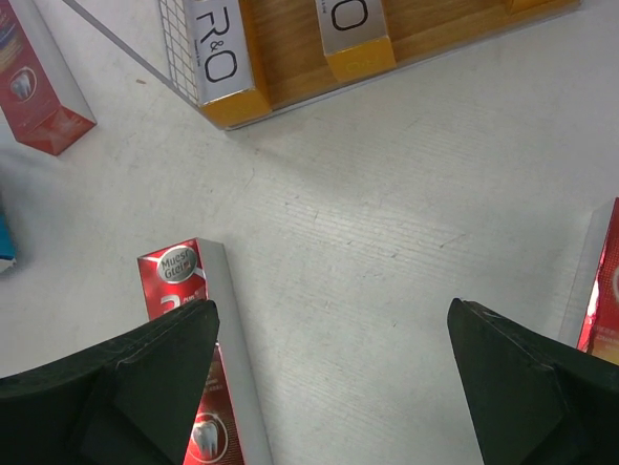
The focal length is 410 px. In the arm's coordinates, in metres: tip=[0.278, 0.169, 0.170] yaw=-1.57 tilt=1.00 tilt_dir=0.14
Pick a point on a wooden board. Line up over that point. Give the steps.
Wooden board: at (425, 26)
Going straight down, the gripper lands at: (378, 301)
Error right in the image ≈ 0.041 m
Error up in the image ≈ 0.211 m
Image right, in the arm's axes = (cos(yaw), sin(yaw)) = (cos(-1.57), sin(-1.57)) = (0.001, -1.000)
Image up, in the arm's axes = (-sin(yaw), cos(yaw)) = (1.000, 0.001)
Move = error right × image right + error up × image up = 0.041 × (0.001, -1.000) + 0.211 × (1.000, 0.001) = (0.211, -0.041) m
Target = tip + move = (0.278, 0.169) + (0.211, -0.041) = (0.489, 0.128) m
Length of the move = √(0.211² + (-0.041)²) = 0.215 m
Lined up before the move (within 0.02 m)? 0.215 ≥ 0.02, so no
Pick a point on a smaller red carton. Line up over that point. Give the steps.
Smaller red carton: at (47, 112)
Going straight down, the gripper lands at: (378, 301)
Error right in the image ≈ -0.288 m
Error up in the image ≈ 0.165 m
Image right, in the arm's axes = (cos(yaw), sin(yaw)) = (cos(-1.57), sin(-1.57)) = (0.001, -1.000)
Image up, in the arm's axes = (-sin(yaw), cos(yaw)) = (1.000, 0.001)
Move = error right × image right + error up × image up = -0.288 × (0.001, -1.000) + 0.165 × (1.000, 0.001) = (0.165, 0.288) m
Target = tip + move = (0.278, 0.169) + (0.165, 0.288) = (0.443, 0.457) m
Length of the move = √(0.165² + 0.288²) = 0.332 m
Lined up before the move (within 0.02 m)? 0.332 ≥ 0.02, so no
